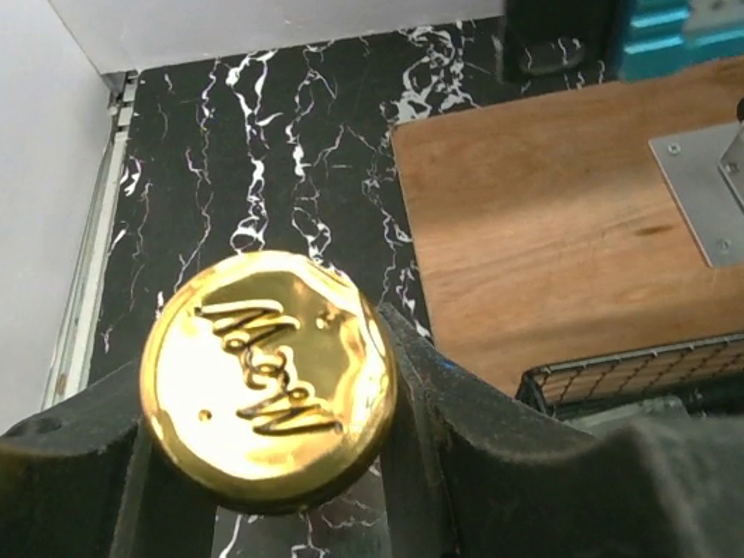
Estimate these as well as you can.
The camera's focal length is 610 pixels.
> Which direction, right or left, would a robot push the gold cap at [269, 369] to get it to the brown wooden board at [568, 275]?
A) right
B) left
A
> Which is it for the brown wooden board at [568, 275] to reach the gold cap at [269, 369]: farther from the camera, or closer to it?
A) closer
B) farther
A
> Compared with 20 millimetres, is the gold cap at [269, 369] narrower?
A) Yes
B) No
B
